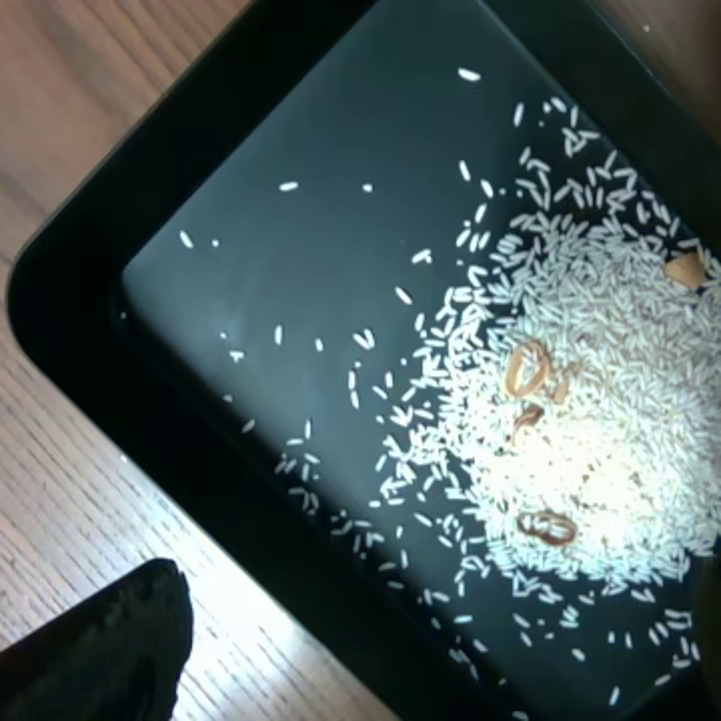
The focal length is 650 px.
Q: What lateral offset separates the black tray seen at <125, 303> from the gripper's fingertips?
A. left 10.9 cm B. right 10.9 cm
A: A.
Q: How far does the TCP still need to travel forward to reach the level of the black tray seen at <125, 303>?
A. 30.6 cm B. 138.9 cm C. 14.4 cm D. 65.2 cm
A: C.
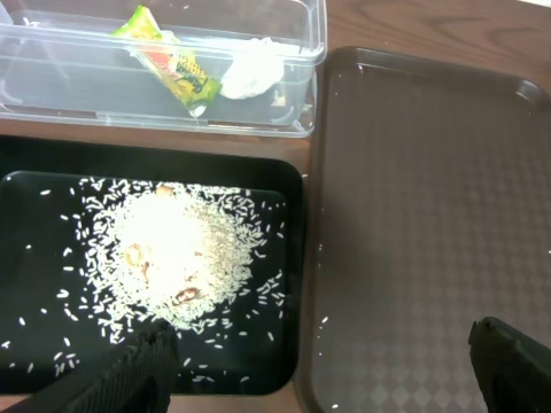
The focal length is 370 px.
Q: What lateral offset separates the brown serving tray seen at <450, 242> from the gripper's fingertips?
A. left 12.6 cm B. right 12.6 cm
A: B.
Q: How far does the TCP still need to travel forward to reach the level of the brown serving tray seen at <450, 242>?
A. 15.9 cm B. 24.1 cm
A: B.
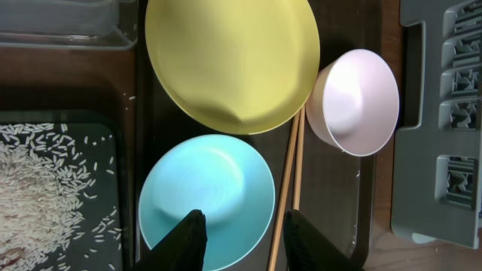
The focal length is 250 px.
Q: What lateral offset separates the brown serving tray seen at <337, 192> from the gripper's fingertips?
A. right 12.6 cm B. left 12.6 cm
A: A.
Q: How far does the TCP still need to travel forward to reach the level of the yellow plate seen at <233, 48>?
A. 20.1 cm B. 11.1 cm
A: A.
